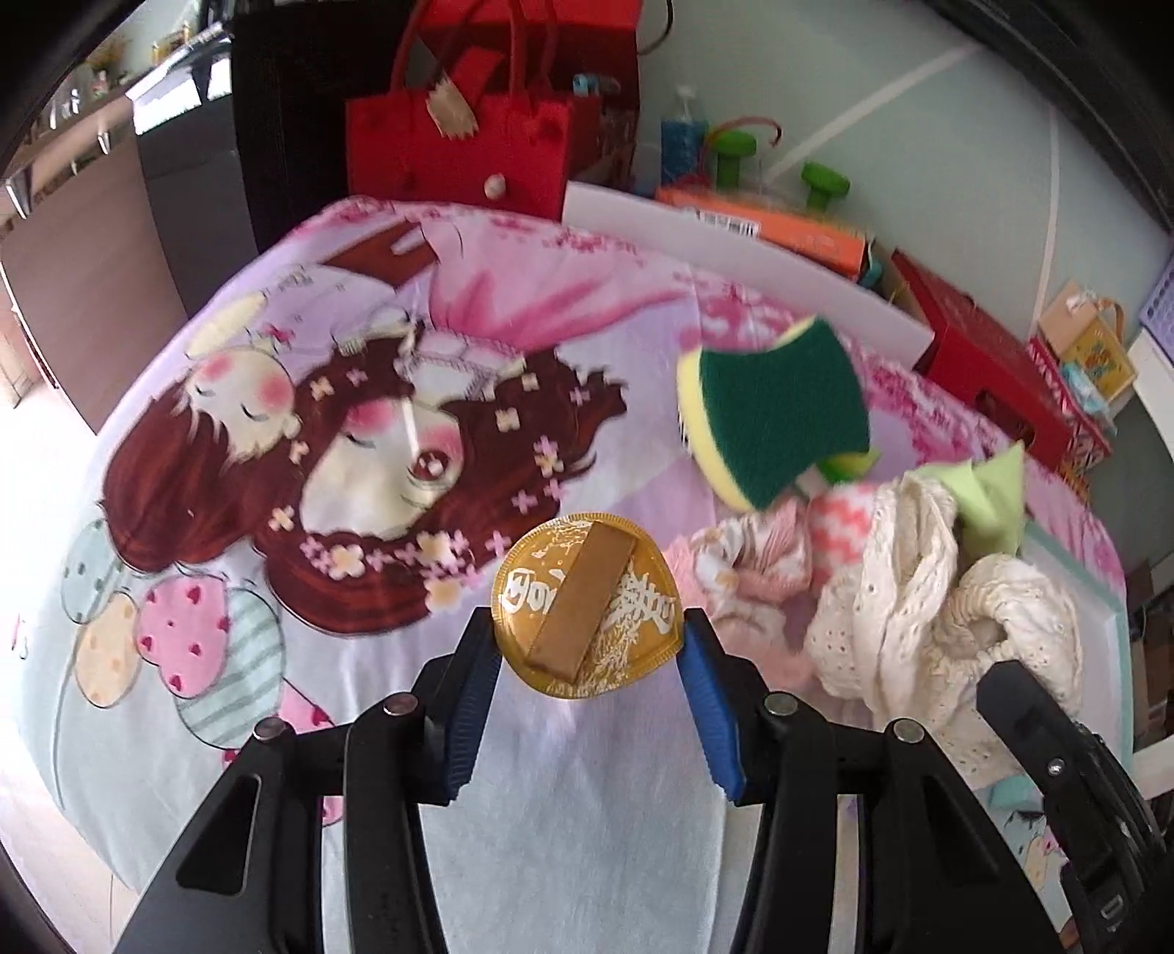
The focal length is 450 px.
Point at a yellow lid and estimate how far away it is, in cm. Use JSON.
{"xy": [637, 637], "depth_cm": 11.3}
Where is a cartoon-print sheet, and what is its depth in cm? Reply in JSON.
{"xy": [315, 481], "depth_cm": 19.2}
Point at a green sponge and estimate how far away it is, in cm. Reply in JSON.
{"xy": [760, 415], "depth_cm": 18.7}
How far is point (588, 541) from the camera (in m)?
0.12
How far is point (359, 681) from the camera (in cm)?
15.2
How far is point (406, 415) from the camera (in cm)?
21.9
